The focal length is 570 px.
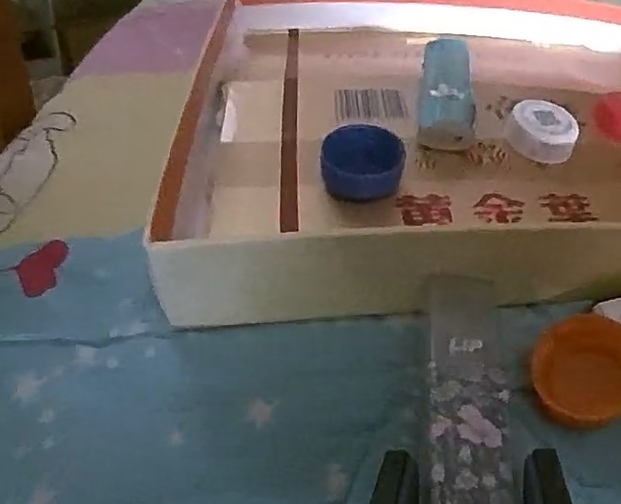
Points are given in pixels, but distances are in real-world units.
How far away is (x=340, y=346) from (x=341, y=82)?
0.482ft

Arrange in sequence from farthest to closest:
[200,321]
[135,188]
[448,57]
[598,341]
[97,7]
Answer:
[97,7] > [448,57] > [135,188] > [200,321] > [598,341]

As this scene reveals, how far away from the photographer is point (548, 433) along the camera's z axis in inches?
5.19

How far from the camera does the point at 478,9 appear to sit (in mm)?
317

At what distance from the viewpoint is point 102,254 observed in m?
0.188

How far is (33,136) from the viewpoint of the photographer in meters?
0.248

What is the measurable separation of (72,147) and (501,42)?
0.802ft

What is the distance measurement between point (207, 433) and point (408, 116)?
15.8cm

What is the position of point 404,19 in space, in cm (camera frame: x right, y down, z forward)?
(4.9, -14.1, 32.1)

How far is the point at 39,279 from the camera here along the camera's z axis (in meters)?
0.181

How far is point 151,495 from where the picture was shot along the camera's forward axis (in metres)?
0.126

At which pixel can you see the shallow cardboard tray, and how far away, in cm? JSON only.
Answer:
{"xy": [389, 275], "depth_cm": 15.3}

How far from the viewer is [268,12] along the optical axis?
31.8 centimetres

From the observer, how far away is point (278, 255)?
0.146 meters

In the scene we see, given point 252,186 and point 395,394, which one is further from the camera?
point 252,186

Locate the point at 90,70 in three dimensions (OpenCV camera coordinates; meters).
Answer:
(-0.132, -0.105, 0.303)

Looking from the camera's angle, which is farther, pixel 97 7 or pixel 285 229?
pixel 97 7

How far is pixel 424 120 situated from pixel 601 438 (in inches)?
5.45
